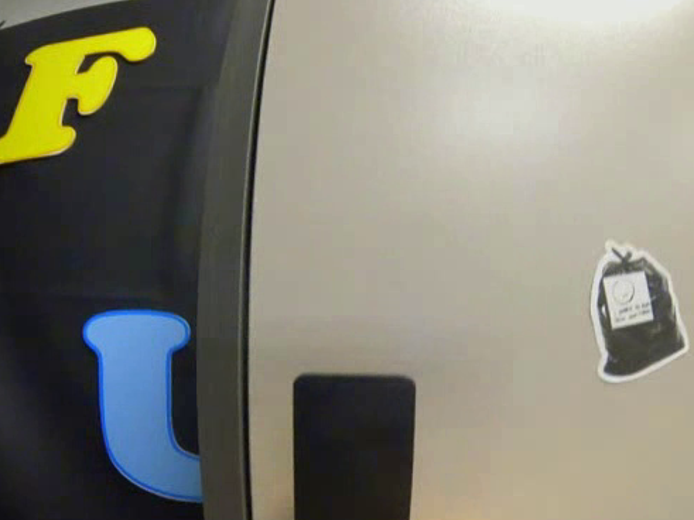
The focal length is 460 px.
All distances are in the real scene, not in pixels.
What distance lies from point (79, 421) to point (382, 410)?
0.679m

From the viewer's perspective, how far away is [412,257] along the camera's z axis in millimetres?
150

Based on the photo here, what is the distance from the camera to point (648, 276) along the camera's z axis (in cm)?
13.4

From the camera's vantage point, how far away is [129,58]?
691mm

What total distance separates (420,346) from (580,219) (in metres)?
0.071

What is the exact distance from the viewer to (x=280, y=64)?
0.151 m

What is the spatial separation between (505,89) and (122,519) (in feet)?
2.505

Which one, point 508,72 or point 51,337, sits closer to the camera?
point 508,72

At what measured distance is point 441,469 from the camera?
0.406ft

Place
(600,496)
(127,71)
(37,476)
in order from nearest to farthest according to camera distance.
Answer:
(600,496)
(37,476)
(127,71)

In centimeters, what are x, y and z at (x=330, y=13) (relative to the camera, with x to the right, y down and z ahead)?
(-0.6, -11.1, 15.6)

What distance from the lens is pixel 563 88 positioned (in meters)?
0.145

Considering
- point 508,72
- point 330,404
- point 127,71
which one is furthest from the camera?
point 127,71

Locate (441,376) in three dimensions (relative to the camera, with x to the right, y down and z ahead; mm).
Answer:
(28, 39, 130)

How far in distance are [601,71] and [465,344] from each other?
133 millimetres

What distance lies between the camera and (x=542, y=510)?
0.120 meters

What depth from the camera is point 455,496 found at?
122 mm

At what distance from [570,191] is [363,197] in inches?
2.72

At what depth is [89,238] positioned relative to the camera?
63.9cm

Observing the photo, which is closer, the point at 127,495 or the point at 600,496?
the point at 600,496

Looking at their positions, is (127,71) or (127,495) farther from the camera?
(127,71)

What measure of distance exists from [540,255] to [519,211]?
1.7 centimetres

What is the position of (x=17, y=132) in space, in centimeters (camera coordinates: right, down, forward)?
(-57.7, -30.0, 65.1)
